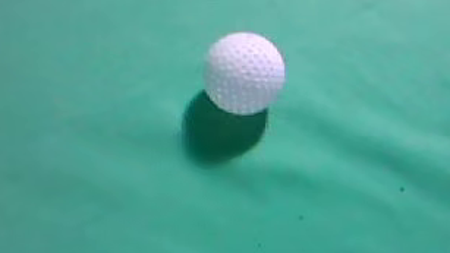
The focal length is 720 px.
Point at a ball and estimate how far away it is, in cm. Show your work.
Location: (244, 60)
Edge pixels: (245, 32), (245, 114)
Span in pixels = 114 - 32 = 82 px
Actual span: about 3.9 cm
Distance = focal length * actual span / span in pixels = 720 * 3.9 / 82 = 34.2 cm
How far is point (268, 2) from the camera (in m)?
0.403
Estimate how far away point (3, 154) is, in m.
0.344
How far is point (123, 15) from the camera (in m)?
0.390
